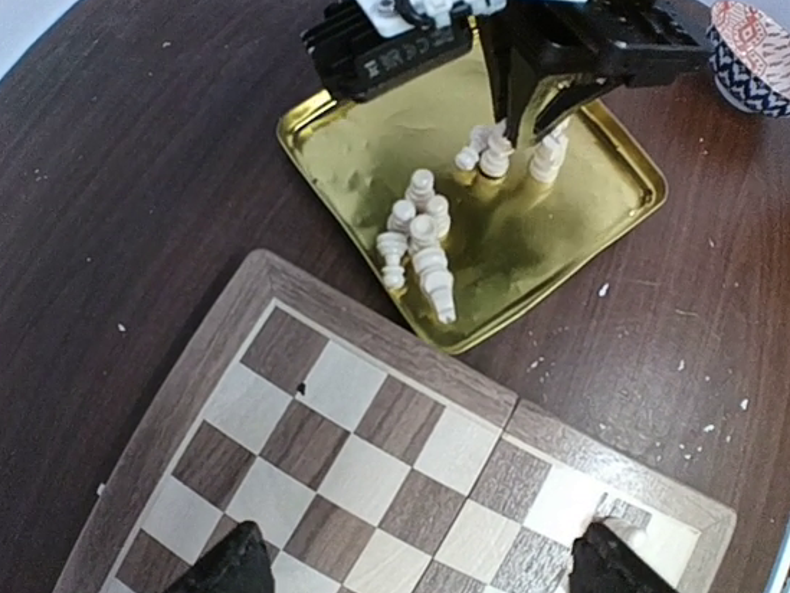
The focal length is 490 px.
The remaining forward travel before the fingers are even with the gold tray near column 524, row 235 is 196 millimeters.
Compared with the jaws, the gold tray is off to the right.
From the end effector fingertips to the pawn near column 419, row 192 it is 184 millimeters.
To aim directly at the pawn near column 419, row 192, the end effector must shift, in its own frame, up.
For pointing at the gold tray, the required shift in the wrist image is up.
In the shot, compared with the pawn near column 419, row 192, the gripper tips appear lower.
